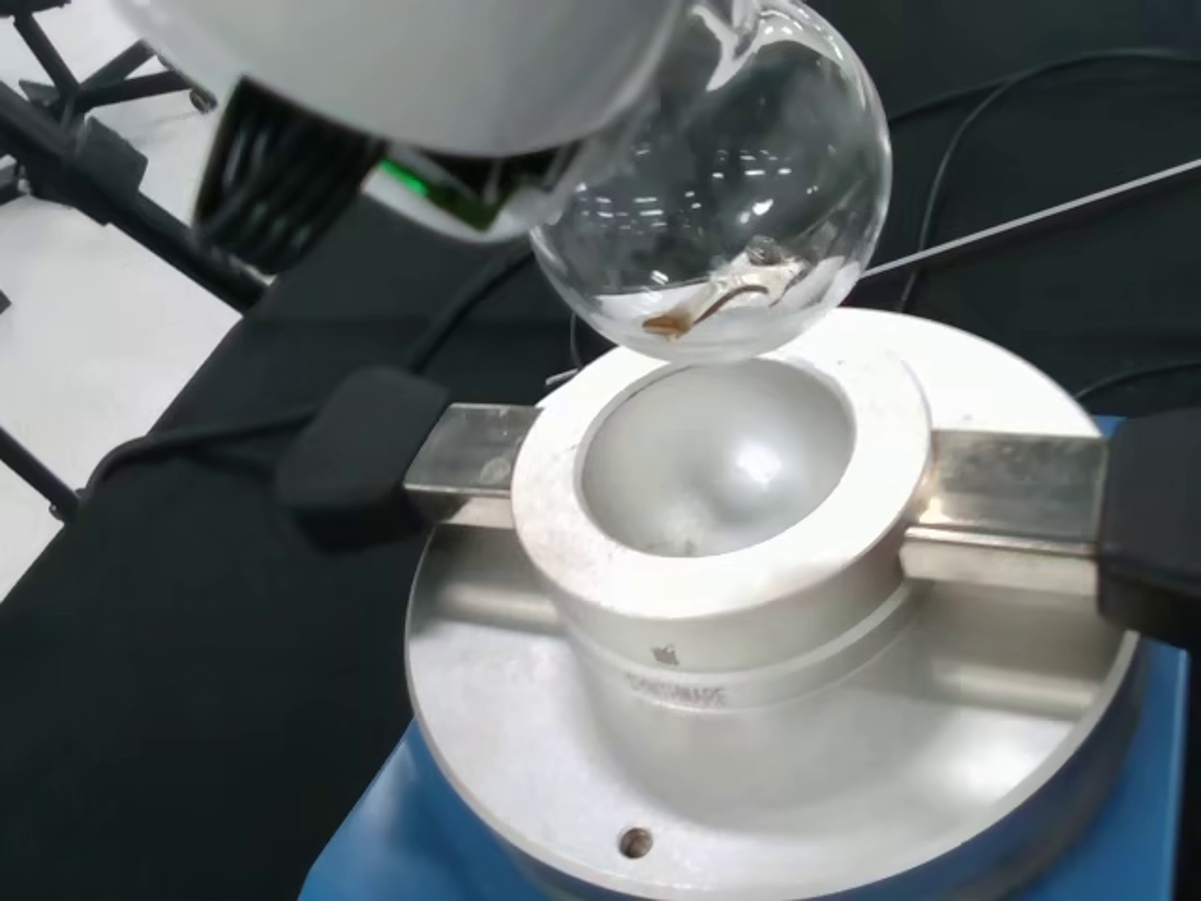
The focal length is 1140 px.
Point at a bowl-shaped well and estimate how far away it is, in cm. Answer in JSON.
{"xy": [723, 460], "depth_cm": 20.8}
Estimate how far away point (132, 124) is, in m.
2.528
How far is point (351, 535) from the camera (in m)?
0.229
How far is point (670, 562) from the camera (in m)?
0.183
